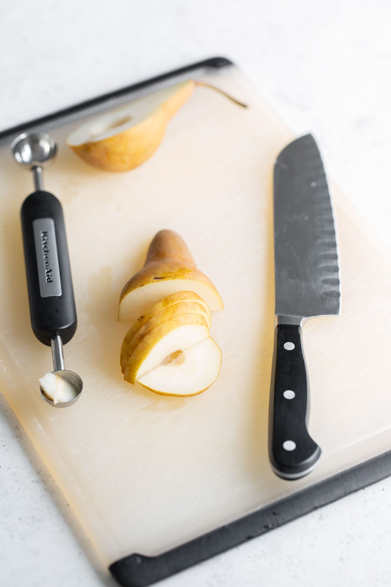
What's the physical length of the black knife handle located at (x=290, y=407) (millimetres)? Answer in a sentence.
The estimated length of the black knife handle located at (x=290, y=407) is 102 mm.
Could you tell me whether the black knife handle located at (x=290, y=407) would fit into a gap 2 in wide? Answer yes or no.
Yes
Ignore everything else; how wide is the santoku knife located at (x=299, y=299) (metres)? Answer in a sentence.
The true width of the santoku knife located at (x=299, y=299) is 0.048 m.
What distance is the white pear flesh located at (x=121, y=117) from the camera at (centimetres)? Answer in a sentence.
The camera sees the white pear flesh located at (x=121, y=117) at a depth of 70.1 cm.
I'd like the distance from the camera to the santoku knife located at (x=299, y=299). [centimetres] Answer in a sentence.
In camera coordinates, the santoku knife located at (x=299, y=299) has a depth of 60.7 cm.
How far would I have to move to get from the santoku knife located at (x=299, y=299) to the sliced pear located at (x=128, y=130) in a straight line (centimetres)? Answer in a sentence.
Going straight from the santoku knife located at (x=299, y=299) to the sliced pear located at (x=128, y=130) covers 19.5 cm.
